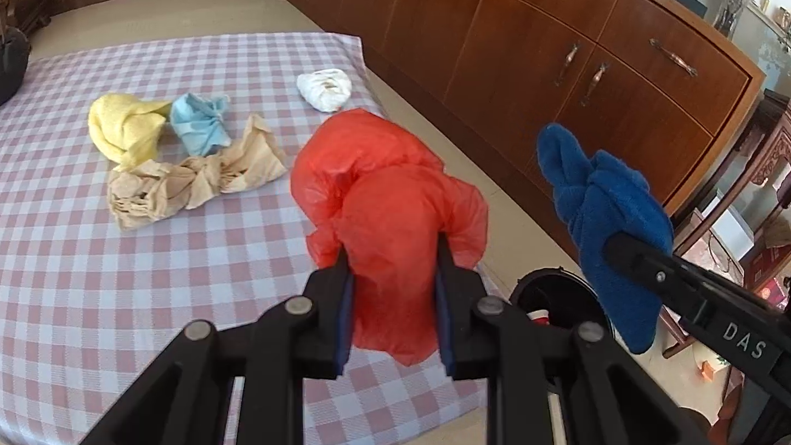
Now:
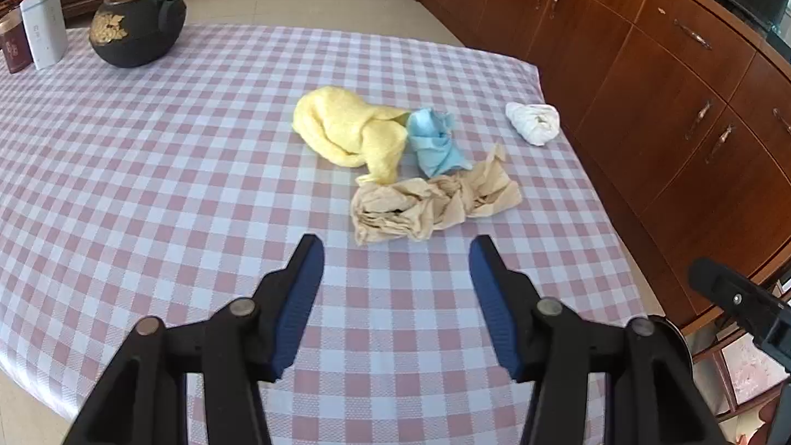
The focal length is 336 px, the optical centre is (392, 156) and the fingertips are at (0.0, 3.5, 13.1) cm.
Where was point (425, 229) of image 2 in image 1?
[159, 207]
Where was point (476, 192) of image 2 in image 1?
[231, 167]
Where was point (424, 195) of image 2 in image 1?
[159, 175]
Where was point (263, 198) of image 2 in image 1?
[65, 204]
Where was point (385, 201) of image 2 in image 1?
[124, 186]
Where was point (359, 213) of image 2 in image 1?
[113, 200]
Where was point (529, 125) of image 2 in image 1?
[314, 93]
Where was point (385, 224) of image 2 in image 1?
[131, 207]
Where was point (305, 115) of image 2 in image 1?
[92, 123]
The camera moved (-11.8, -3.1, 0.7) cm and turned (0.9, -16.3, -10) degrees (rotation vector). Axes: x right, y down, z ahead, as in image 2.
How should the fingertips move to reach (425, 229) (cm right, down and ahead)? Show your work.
Same point in image 1: (159, 207)
Lens distortion: too large to triangulate
Depth by eye: about 20.4 cm
Right of the camera = (x - centre x) * depth / focal length = (425 - 392) * 20.4 / 336 = 2.0 cm
Down from the camera = (y - centre y) * depth / focal length = (229 - 156) * 20.4 / 336 = 4.4 cm
From the fingertips = (right, down, depth) - fingertips = (2.0, 4.4, 20.4) - (0.0, 3.5, 13.1) = (2.0, 0.9, 7.3) cm
Would closing now pinch that exact spot? no
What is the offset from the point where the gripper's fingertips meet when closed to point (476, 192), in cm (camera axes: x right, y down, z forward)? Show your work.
Same point in image 1: (231, 167)
Lens distortion: too large to triangulate
Depth by eye: about 25.3 cm
Right of the camera: about 6.6 cm
Down from the camera: about 2.8 cm
From the fingertips = (right, down, depth) - fingertips = (6.6, 2.8, 25.3) - (0.0, 3.5, 13.1) = (6.6, -0.7, 12.2) cm
Would closing now pinch that exact spot? no
